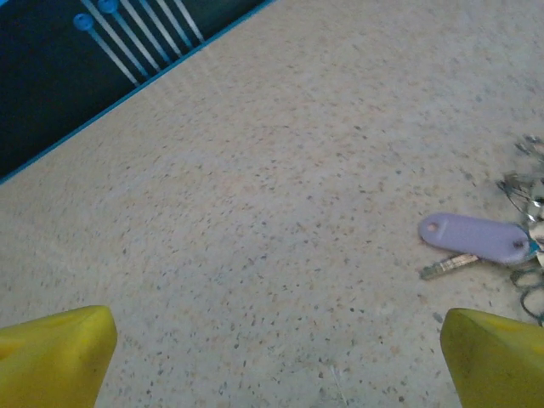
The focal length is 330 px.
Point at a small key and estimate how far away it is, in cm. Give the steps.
Pixel: (448, 264)
Opposite edges: (420, 275), (474, 255)
Apparent size = √((474 - 420)² + (275 - 255)²) = 58 px
True size ≈ 2.9 cm
Depth = focal length × true size / apparent size = 330 × 2.9 / 58 = 16.5 cm
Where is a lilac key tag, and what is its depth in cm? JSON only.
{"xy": [476, 237], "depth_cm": 16.9}
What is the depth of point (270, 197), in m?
0.243
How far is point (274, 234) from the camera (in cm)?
22.3
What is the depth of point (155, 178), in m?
0.312
